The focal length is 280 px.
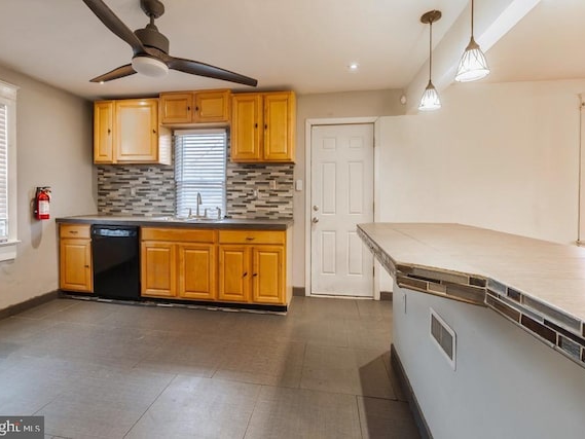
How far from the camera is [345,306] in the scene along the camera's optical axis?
3092mm

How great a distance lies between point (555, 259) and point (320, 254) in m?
2.61

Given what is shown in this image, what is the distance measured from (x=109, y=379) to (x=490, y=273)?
2220 millimetres

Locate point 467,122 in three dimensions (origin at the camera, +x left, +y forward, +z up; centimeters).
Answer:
(-189, 298, 104)

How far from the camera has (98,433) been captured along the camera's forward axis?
1.44 meters

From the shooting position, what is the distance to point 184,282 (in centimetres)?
306

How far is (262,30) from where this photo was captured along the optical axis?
7.00 feet

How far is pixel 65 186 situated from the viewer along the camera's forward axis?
3427mm

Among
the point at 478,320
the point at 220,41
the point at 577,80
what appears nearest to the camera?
the point at 478,320

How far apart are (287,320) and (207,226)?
1.26 metres

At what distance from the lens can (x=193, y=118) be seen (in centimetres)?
325

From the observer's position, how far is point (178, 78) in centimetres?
295

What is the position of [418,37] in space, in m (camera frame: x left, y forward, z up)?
(-0.99, 2.17, 1.42)

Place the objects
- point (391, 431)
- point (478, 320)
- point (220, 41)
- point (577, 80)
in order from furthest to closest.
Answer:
1. point (577, 80)
2. point (220, 41)
3. point (391, 431)
4. point (478, 320)

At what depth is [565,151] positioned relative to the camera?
110 inches

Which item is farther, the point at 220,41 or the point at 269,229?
the point at 269,229

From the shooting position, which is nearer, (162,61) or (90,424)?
(90,424)

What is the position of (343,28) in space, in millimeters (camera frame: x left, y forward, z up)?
(-384, 2080, 1418)

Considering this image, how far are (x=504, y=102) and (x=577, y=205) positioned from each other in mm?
1290

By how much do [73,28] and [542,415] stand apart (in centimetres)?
328

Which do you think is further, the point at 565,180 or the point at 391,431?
the point at 565,180

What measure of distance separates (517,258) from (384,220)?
2384 mm

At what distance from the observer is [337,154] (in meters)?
3.34
